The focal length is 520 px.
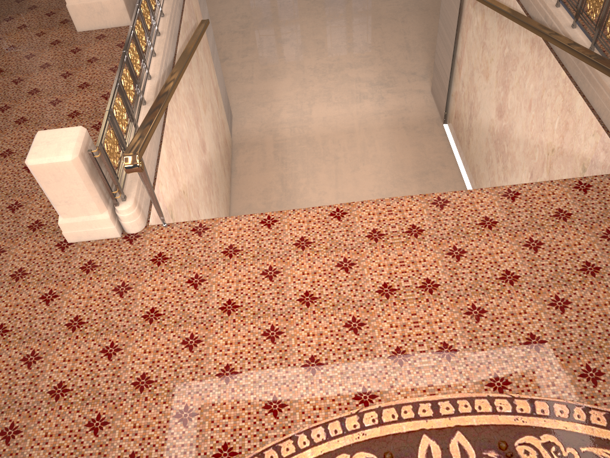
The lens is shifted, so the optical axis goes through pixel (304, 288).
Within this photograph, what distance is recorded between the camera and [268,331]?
11.9ft

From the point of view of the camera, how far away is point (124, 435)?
3261 mm

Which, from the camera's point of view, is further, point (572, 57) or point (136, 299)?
point (572, 57)

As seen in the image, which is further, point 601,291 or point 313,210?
point 313,210

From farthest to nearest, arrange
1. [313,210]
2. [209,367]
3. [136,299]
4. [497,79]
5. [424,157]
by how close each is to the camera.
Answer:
1. [424,157]
2. [497,79]
3. [313,210]
4. [136,299]
5. [209,367]

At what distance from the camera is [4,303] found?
4.01 m

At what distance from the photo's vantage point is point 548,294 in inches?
142

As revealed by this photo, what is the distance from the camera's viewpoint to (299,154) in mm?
9429

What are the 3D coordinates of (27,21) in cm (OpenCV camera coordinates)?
(-366, -353, 693)

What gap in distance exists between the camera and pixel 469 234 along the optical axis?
3998mm

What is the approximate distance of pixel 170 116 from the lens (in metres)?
5.45

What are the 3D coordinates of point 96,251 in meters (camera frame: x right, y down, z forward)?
(-1.69, -0.30, 4.24)

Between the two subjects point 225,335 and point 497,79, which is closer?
point 225,335

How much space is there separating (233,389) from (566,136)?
4208 mm

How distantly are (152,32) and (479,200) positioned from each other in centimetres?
390

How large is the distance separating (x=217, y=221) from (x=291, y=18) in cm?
1013

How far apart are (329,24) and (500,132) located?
22.5 ft

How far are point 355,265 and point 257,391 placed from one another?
121 centimetres

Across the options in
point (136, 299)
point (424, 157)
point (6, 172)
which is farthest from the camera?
point (424, 157)

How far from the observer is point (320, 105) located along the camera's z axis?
1029cm

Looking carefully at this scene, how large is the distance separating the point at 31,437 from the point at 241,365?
1381 millimetres

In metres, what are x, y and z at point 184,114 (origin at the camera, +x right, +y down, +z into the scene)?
(-1.41, -2.04, 6.15)

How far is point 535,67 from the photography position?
18.9ft
